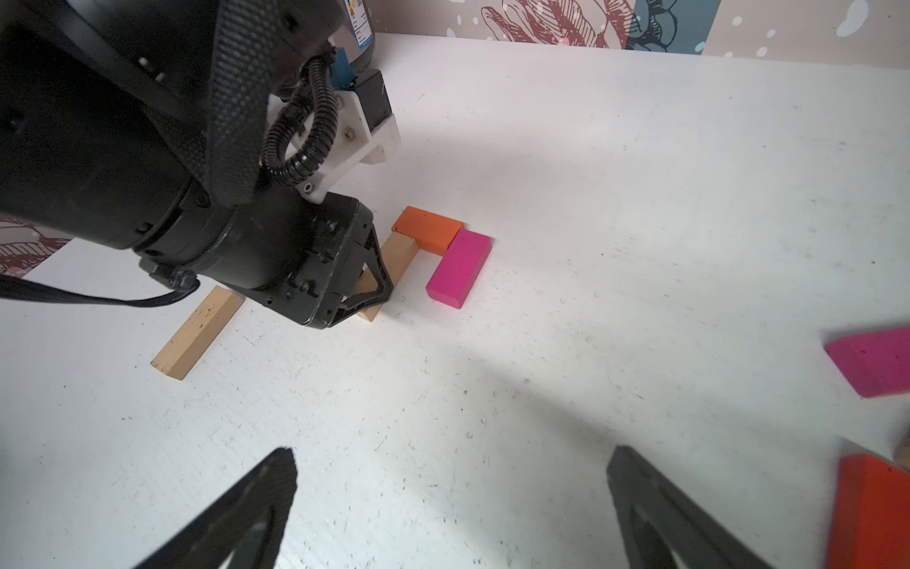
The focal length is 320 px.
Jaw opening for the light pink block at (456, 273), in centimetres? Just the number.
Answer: 3.1
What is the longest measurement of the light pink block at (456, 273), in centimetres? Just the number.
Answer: 6.2
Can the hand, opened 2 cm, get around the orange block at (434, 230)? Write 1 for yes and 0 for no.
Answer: 0
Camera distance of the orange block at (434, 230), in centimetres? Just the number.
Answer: 27.6
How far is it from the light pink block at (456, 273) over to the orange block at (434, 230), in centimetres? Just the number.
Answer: 4.9
